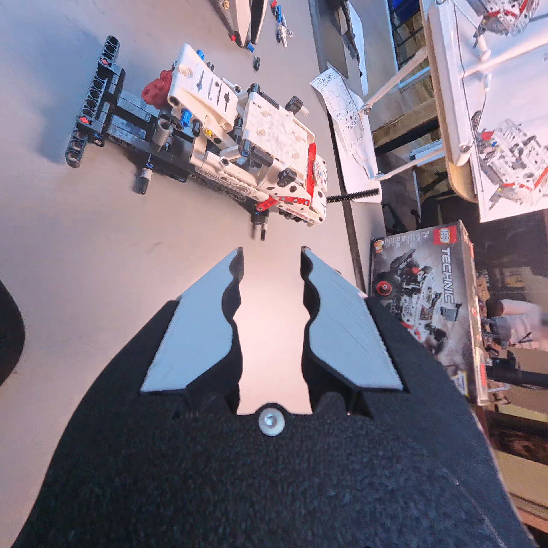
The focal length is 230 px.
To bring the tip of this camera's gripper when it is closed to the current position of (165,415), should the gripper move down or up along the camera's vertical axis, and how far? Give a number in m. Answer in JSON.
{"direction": "down", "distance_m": 0.049}

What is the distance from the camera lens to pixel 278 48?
320 mm

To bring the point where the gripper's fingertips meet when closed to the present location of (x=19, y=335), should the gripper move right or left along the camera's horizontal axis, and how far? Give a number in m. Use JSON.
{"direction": "left", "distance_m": 0.135}

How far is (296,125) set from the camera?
18.3 centimetres

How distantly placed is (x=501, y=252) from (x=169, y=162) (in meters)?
1.883

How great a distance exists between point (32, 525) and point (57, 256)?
148 millimetres

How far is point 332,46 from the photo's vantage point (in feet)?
1.423

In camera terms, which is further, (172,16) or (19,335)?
(172,16)

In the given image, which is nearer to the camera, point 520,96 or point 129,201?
point 129,201

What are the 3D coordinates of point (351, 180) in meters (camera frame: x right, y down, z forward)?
(0.143, -0.173, 0.423)

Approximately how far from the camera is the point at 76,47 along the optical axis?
0.527 ft

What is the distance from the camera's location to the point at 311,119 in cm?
35.8

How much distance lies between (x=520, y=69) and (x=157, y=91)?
0.427m

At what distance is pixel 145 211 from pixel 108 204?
2.4 cm

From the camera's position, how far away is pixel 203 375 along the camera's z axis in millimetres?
65

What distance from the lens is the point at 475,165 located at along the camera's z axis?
1.026 ft

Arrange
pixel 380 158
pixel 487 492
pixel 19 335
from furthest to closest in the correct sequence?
1. pixel 380 158
2. pixel 19 335
3. pixel 487 492

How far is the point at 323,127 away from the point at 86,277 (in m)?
0.391

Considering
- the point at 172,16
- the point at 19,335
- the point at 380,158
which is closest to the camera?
the point at 19,335

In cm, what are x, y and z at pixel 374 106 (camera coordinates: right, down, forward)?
(108.7, -181.9, 249.8)

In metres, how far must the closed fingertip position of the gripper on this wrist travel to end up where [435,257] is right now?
0.334

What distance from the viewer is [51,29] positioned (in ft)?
0.499

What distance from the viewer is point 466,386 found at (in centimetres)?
29.3

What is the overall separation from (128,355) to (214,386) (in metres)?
0.029

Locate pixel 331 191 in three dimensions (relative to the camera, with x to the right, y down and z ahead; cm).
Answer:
(9.5, -13.4, 37.7)

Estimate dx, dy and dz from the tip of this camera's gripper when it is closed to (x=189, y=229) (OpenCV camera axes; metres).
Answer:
(-0.075, -0.025, 0.051)
